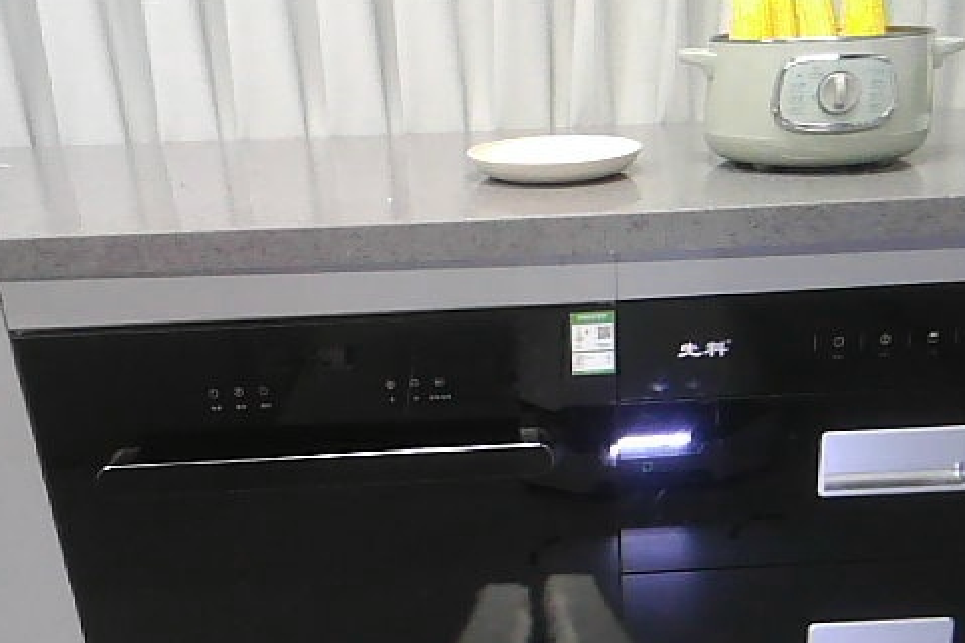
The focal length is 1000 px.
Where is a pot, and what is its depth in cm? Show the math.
Pixel: (818, 101)
Edges: (706, 104), (931, 93)
Apparent span = √((931 − 706)² + (104 − 93)²) = 225 px
Physical span ≈ 22.9 cm
Distance from the camera = focal length × physical span / apparent span = 1000 × 22.9 / 225 = 101.8 cm
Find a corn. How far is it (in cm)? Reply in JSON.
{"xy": [863, 11], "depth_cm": 110.9}
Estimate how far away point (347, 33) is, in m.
1.451
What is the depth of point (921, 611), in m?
1.122
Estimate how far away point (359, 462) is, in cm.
99.7
